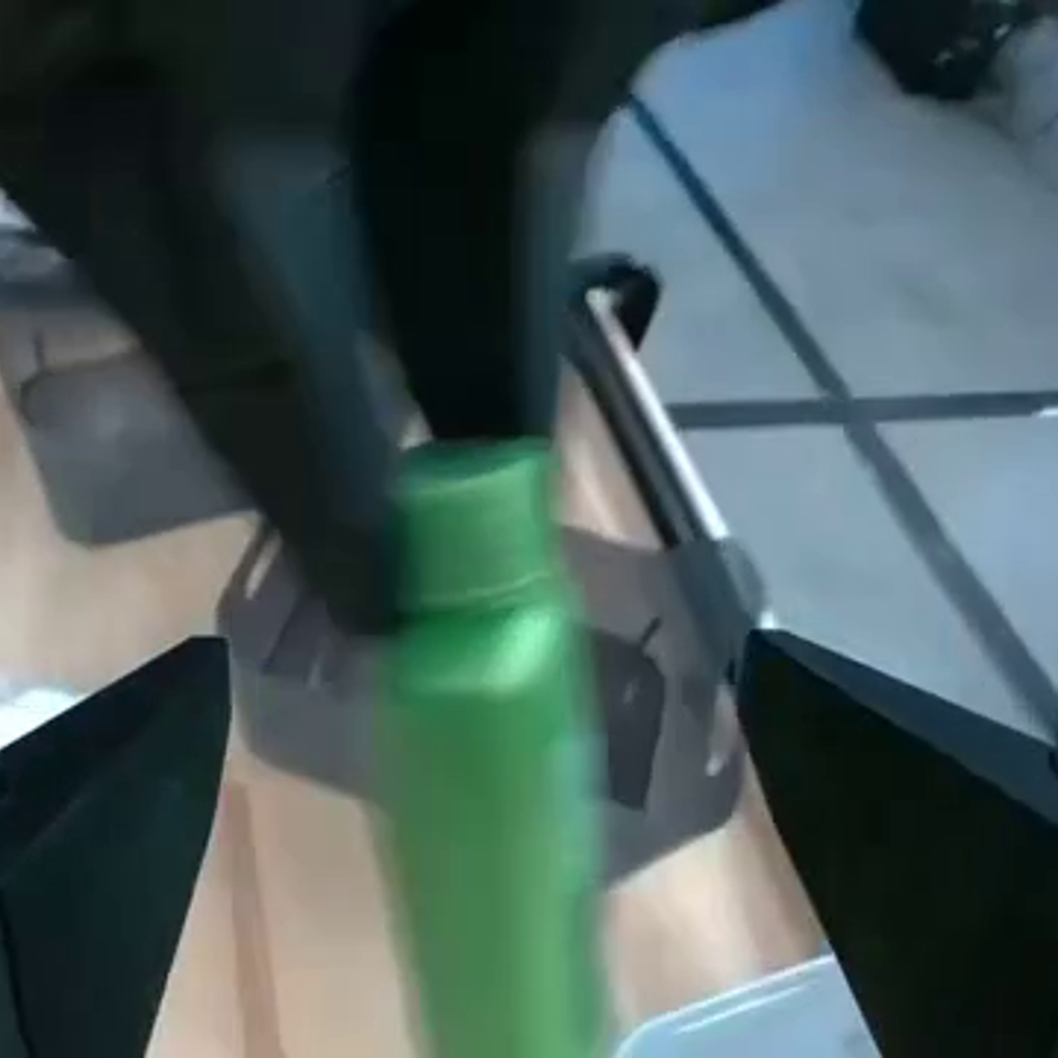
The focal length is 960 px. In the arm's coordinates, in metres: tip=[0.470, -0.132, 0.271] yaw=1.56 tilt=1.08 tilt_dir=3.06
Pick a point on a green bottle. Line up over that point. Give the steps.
Green bottle: pixel (489, 745)
Going straight down, the gripper lands at: (507, 687)
Gap right in the picture ≈ -0.001 m
Gap up in the picture ≈ -0.005 m
Picture right, in the arm's axes = (cos(yaw), sin(yaw)) = (cos(1.56), sin(1.56)) = (0.011, 1.000)
Picture up, in the arm's axes = (-sin(yaw), cos(yaw)) = (-1.000, 0.011)
Move = gap right × picture right + gap up × picture up = -0.001 × (0.011, 1.000) + (-0.005) × (-1.000, 0.011) = (0.005, -0.001) m
New position = tip + move = (0.470, -0.132) + (0.005, -0.001) = (0.475, -0.133) m
Length of the move = √(0.005² + (-0.001)²) = 0.005 m
Lined up before moving (within 0.02 m)? 0.005 < 0.02, so yes
